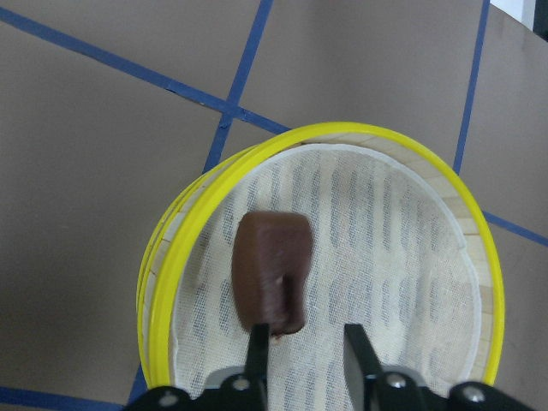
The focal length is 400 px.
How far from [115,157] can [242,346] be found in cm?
16.4

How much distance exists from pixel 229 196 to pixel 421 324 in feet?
0.538

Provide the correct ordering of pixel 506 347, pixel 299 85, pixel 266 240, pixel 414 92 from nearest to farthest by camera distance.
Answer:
pixel 266 240, pixel 299 85, pixel 414 92, pixel 506 347

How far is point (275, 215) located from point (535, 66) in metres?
0.435

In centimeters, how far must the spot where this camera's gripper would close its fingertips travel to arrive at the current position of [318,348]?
9.1

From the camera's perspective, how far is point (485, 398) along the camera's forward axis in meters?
0.103

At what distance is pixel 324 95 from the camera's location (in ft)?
1.171

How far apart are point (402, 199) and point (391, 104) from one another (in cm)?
14.7

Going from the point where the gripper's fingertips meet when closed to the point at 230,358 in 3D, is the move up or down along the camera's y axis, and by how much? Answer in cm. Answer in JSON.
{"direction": "down", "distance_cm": 2.9}

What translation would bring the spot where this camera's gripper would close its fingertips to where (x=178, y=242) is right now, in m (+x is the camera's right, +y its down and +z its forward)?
(-0.059, -0.041, 0.026)

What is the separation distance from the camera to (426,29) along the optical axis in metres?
0.406

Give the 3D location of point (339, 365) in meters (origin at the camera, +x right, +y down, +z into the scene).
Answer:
(0.020, 0.051, 0.126)

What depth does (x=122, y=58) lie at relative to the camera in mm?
294

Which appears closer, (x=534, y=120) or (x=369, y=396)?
(x=369, y=396)

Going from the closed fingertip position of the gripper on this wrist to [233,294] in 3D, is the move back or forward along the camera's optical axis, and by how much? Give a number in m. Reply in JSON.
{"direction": "forward", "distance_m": 0.049}

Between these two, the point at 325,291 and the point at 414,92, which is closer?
the point at 325,291

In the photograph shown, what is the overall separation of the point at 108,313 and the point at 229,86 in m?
0.197

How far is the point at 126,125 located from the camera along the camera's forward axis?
11.53 inches

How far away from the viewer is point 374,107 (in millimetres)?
377

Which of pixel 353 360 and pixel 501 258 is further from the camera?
pixel 501 258

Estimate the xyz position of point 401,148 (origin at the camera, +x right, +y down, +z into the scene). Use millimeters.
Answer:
(75, -34, 241)

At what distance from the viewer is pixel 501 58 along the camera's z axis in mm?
445

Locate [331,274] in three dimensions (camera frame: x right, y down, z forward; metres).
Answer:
(0.034, 0.044, 0.251)

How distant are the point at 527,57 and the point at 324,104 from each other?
0.931 feet

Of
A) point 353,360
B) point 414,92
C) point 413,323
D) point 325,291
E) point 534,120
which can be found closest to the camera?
point 353,360

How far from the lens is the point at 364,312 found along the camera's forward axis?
25.9 centimetres

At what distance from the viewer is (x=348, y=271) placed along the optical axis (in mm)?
256
